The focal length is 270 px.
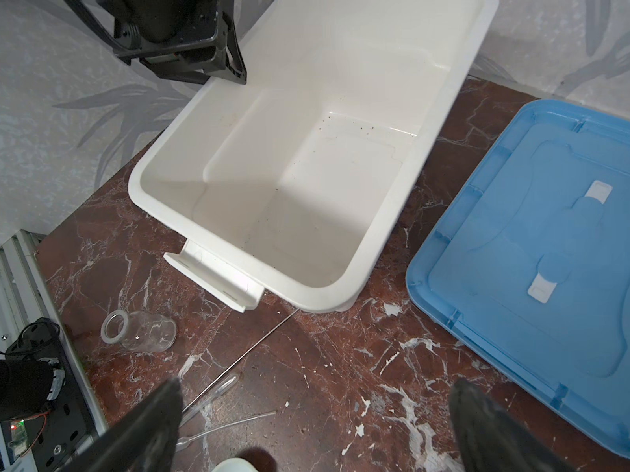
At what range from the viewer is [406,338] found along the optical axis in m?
0.30

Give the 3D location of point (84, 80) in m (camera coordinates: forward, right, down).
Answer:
(0.471, -0.411, -0.261)

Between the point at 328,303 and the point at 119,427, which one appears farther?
the point at 328,303

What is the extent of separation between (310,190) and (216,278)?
22.1cm

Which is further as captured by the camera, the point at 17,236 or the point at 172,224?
the point at 17,236

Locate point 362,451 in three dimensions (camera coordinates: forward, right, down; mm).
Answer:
(272, 49, 207)

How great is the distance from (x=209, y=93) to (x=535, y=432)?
1.465ft

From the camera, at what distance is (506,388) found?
0.882 ft

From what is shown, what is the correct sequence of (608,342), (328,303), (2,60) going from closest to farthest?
(328,303)
(608,342)
(2,60)

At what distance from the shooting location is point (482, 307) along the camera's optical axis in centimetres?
29.6

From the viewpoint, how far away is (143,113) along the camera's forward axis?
0.56 meters

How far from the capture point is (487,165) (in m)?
0.35

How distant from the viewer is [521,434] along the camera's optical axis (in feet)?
0.22

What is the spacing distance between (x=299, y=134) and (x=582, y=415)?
440 mm

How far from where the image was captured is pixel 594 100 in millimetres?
387

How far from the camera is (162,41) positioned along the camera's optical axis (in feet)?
0.69

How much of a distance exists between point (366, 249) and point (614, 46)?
444 mm
